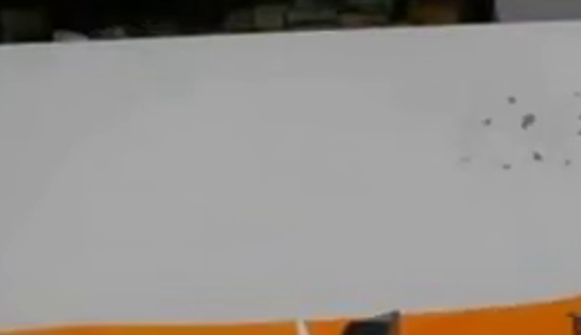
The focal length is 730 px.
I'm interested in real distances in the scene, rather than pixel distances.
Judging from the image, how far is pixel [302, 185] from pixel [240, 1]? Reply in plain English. As the crow flies, pixel [302, 185] to pixel [240, 1] is 1.778 meters.
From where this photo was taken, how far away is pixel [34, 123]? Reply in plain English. The z-distance from the camera to pixel [34, 123] is 0.672 meters.
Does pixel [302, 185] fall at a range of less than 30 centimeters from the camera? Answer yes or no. No.
